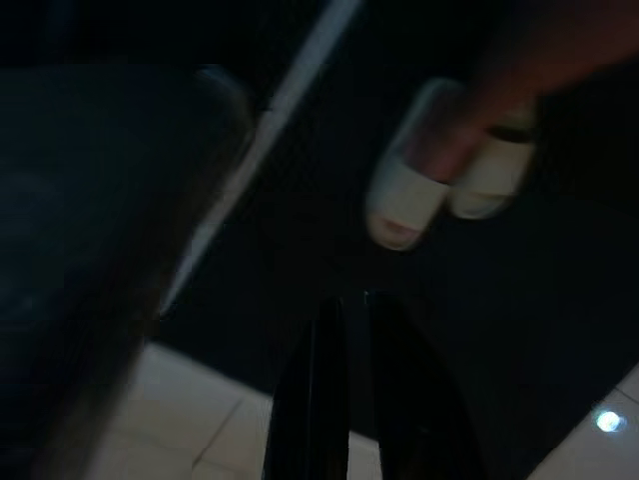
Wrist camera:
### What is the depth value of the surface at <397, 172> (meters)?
~0.465 m

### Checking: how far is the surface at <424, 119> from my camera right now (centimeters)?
~44.2 cm

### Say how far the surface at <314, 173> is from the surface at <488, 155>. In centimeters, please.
~20.1 cm

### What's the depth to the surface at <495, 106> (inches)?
~14.6 in

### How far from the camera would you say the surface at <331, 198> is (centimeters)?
~51.2 cm

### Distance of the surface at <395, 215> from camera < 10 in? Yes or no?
no

